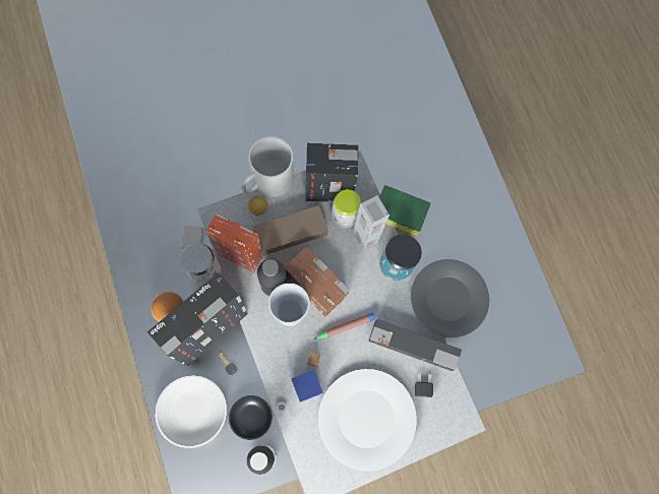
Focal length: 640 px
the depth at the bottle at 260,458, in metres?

1.14

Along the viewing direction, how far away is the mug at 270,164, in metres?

1.43

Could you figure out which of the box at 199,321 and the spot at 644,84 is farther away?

spot at 644,84

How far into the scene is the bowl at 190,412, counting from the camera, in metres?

1.29

